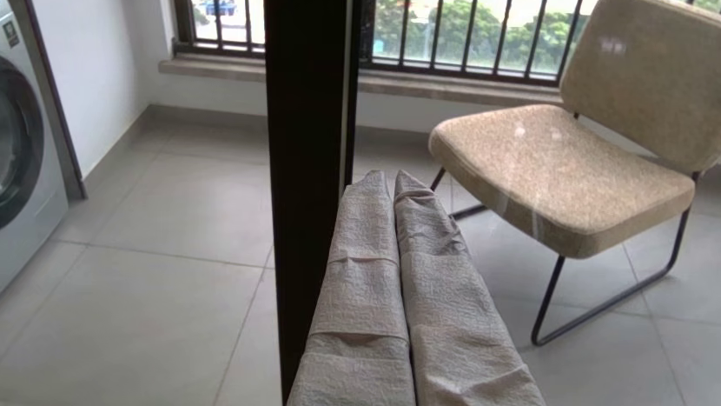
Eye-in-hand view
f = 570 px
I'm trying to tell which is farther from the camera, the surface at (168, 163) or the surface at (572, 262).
the surface at (168, 163)

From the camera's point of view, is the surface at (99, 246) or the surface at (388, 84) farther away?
the surface at (388, 84)

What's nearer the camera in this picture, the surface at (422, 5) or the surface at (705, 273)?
the surface at (705, 273)

